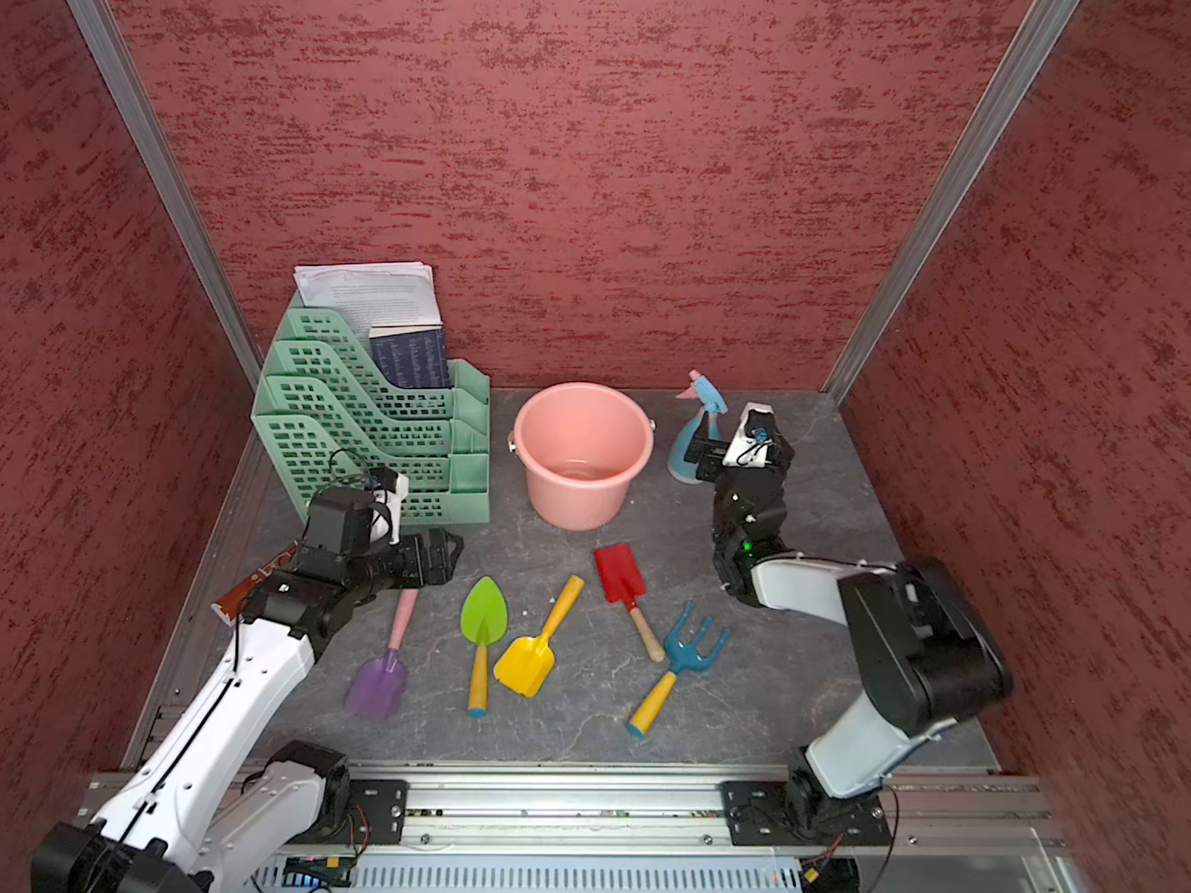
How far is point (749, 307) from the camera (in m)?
1.106
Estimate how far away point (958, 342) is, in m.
0.922
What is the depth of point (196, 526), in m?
1.023
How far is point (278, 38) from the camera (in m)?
0.773
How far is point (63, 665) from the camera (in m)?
0.723
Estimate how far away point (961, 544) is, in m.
0.911
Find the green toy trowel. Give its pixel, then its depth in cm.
(484, 608), 92.7 cm
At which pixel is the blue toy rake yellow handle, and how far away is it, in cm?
(683, 659), 89.4 cm
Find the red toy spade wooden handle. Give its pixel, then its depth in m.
(624, 581), 0.962 m
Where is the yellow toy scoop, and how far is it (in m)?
(524, 665), 0.869 m
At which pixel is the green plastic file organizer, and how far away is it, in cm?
(322, 413), 92.2 cm
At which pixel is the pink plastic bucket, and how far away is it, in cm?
(579, 447), 106.8 cm
